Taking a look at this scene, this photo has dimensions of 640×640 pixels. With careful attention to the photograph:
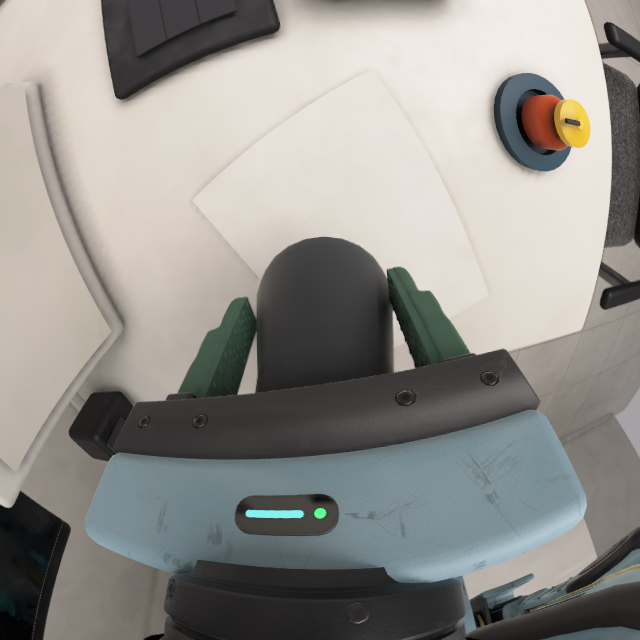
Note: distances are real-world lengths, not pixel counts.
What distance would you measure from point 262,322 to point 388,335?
0.189ft

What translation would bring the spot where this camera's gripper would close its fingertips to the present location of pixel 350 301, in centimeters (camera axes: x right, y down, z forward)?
(1.3, 0.4, -3.5)

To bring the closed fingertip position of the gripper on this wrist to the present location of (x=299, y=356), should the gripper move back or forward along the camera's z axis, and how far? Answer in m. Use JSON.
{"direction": "back", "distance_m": 0.057}

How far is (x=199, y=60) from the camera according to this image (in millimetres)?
170

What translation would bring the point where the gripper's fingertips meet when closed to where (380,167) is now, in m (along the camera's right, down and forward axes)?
(0.058, -0.132, 0.083)

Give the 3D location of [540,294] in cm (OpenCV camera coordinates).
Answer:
(31.0, -3.6, 30.9)

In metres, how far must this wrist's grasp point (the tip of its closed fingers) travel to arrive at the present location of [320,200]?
0.14

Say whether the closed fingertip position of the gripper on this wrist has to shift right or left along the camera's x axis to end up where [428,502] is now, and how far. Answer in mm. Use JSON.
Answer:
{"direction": "right", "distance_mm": 19}

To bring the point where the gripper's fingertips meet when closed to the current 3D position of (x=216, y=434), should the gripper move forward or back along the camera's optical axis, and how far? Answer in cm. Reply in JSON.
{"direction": "back", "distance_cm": 9.2}

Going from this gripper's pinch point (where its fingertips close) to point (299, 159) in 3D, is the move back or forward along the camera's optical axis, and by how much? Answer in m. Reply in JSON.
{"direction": "forward", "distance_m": 0.080}

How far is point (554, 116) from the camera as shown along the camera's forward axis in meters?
0.14

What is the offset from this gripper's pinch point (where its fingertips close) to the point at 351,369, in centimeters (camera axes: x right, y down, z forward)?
(1.1, 2.8, -6.2)

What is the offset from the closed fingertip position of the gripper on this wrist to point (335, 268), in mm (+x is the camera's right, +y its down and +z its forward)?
(8, -12, -20)

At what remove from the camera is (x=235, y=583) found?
0.089ft

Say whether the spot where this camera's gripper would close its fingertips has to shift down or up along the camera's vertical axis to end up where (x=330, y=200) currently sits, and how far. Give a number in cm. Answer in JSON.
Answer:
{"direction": "up", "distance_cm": 10.3}

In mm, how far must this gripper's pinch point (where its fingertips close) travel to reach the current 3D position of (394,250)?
164

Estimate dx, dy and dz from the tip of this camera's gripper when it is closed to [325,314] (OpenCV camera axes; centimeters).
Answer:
(0.3, 1.0, -4.3)

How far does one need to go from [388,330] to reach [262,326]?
0.188ft

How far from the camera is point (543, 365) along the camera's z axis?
1.47m

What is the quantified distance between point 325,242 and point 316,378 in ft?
0.29
